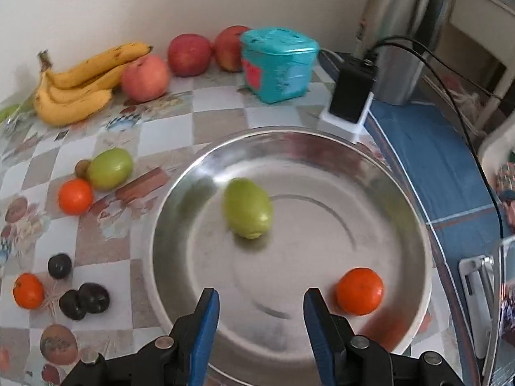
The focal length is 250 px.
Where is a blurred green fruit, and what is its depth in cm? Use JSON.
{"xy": [248, 207], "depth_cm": 19.2}
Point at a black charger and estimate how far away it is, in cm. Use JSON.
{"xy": [350, 94], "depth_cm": 21.7}
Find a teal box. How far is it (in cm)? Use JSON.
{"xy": [278, 65], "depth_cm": 24.4}
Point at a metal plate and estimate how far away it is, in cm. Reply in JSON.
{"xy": [383, 178], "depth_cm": 21.6}
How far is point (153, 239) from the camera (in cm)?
17.7
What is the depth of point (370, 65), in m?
0.19
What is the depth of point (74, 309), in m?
0.16
